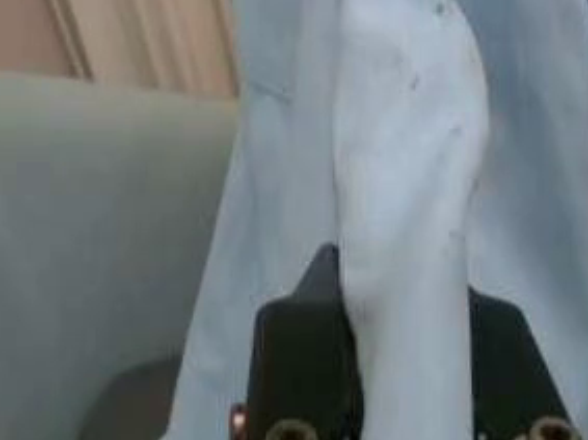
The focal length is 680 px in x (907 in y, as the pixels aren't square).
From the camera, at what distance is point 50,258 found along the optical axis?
0.810m

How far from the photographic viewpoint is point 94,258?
807mm

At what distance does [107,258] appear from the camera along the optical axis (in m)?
0.807

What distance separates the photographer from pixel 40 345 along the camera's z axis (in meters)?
0.833

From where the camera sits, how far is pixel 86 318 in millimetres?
832

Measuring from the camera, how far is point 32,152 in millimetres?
770

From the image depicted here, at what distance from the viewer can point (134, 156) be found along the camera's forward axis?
76.1cm

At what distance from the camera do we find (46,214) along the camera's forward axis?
79.3cm
